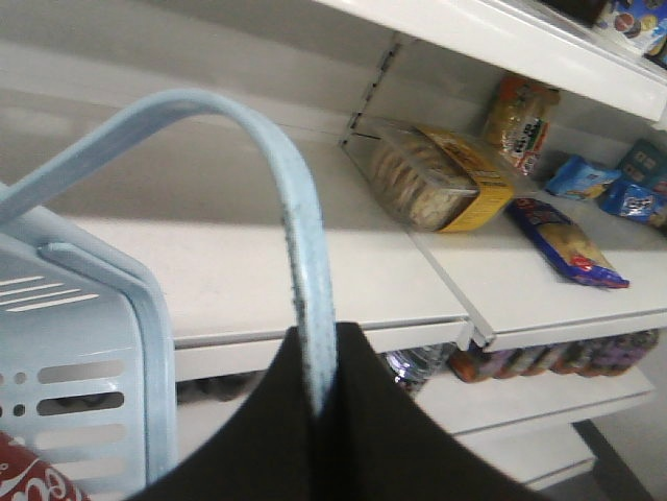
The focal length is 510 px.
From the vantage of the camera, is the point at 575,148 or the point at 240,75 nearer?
the point at 240,75

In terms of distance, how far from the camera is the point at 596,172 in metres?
1.02

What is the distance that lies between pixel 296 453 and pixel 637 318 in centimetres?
91.9

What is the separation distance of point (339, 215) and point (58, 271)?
0.44 meters

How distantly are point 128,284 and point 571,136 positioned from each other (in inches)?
40.15

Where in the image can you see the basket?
[89, 366]

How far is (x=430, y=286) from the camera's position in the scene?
0.62m

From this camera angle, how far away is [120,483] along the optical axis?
0.27m

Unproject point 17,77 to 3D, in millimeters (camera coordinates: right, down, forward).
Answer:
(-318, -155, 543)

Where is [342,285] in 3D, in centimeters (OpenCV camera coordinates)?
(2.1, 6.1, 54.1)

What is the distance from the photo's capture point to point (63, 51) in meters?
0.56

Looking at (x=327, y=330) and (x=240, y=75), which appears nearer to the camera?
(x=327, y=330)

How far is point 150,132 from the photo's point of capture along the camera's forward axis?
0.472ft

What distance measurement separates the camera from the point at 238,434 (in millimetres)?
74

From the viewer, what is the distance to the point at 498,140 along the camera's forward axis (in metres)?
0.86

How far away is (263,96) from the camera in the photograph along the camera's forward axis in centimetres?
70.1

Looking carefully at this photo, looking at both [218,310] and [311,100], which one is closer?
[218,310]

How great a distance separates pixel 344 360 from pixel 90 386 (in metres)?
0.21

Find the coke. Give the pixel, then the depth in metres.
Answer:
[26, 481], 0.261 metres
